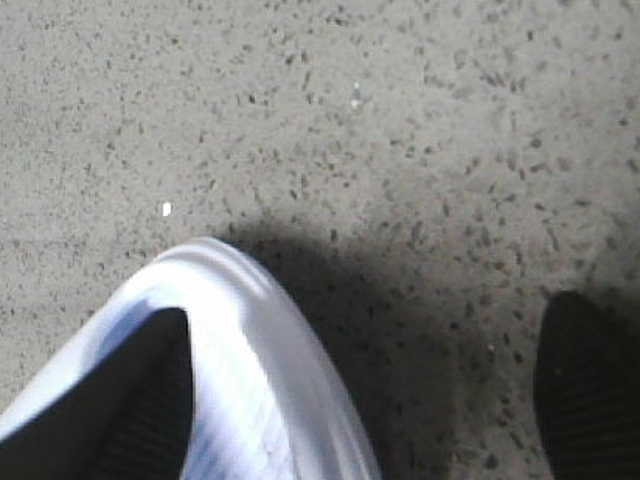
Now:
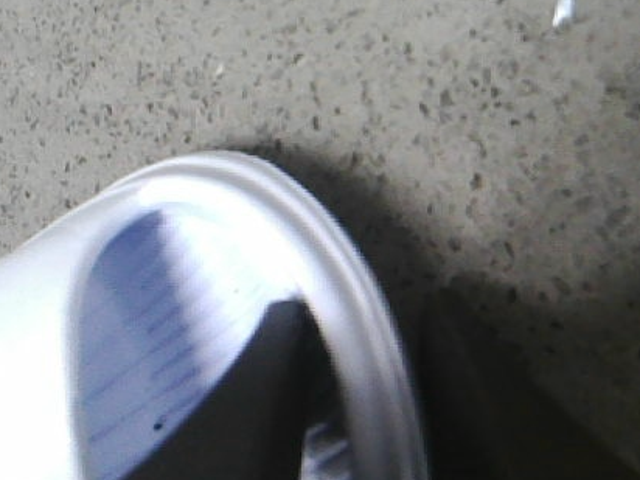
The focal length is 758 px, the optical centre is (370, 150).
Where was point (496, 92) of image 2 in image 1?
[330, 167]
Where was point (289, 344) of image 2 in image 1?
on the gripper
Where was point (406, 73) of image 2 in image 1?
[278, 172]
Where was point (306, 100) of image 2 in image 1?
[224, 213]
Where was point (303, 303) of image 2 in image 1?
moved
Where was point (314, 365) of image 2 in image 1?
on the gripper
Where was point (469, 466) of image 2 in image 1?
on the gripper
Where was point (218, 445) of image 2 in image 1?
on the gripper
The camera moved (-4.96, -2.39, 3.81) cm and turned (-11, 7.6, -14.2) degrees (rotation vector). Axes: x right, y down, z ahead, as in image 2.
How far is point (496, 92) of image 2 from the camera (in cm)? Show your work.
Match in image 1: (330, 167)
Lens distortion: small
Without the rotation = (330, 167) rotated by (11, -7.6, 14.2) degrees = (242, -3)
Disparity in x = 242 − 496 = -254 px
Pixels from centre = 242 − 370 = -128 px
Depth = (focal length × move right − pixels from centre × move ahead) ÷ disparity = (758 × (-4.96) − (-128) × 3.81) ÷ (-254) = (-3759.68 − (-487.68)) ÷ (-254) = -3272 ÷ (-254) = 12.9 cm
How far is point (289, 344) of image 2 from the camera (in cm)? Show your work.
Match in image 1: it moves with the camera, so can't triangulate
Depth ≈ 9.8 cm
